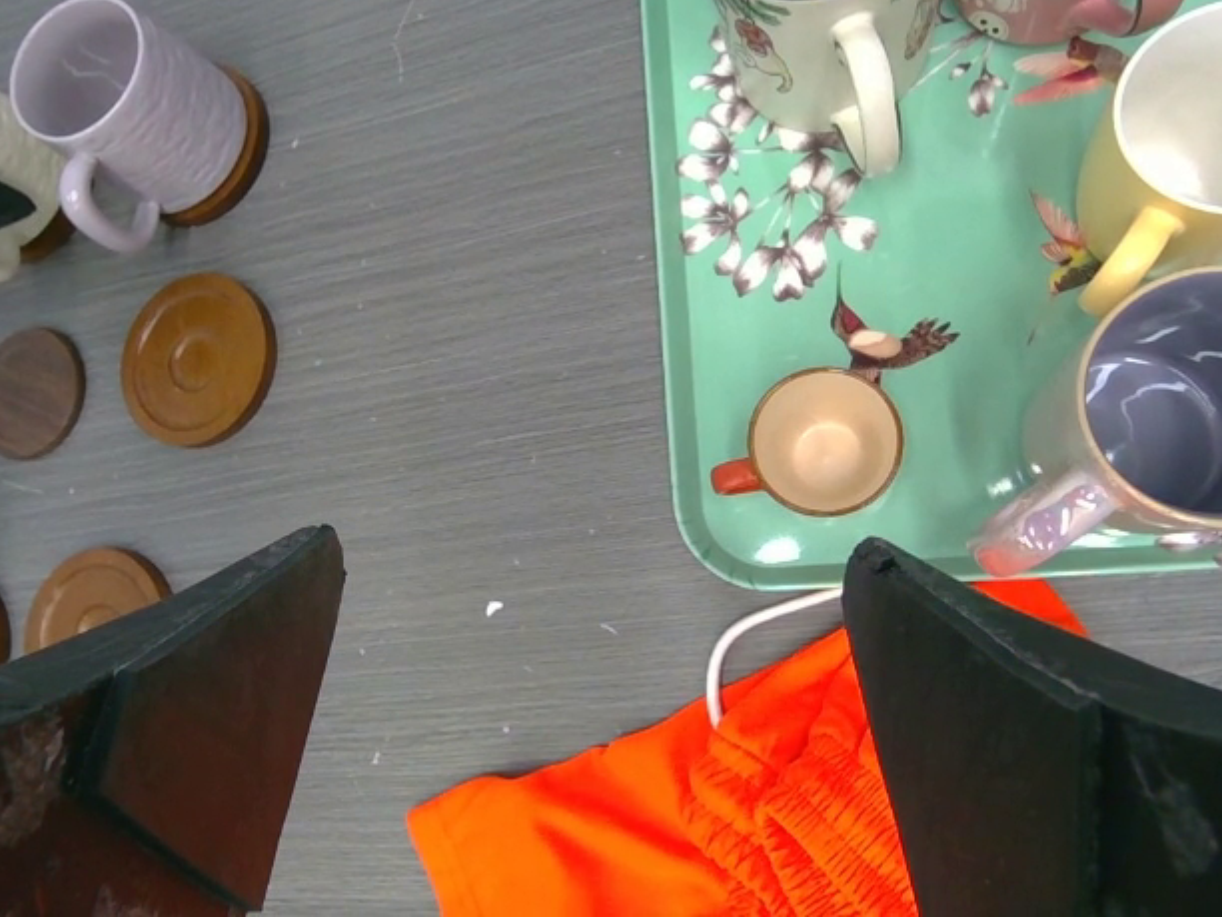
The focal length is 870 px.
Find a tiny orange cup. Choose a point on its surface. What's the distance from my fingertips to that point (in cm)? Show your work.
Where the fingertips would meet: pixel (587, 553), depth ≈ 14.9 cm
Tiny orange cup: pixel (823, 442), depth ≈ 37.2 cm
Forward = object depth − fingertip depth = 37.2 − 14.9 = 22.3 cm
Right of the fingertips ≈ 9.7 cm
Down from the fingertips ≈ -2.1 cm
Total distance = √(forward² + right² + down²) = √(22.3² + 9.7² + (-2.1)²) = 24.4 cm
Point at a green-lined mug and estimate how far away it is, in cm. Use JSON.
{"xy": [819, 36], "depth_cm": 36.0}
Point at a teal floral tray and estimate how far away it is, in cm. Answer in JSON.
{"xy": [985, 270], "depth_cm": 41.2}
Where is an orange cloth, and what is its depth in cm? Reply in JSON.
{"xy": [707, 816], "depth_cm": 37.2}
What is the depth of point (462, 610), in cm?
46.8
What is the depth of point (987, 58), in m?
0.425
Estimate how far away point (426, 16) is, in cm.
53.1
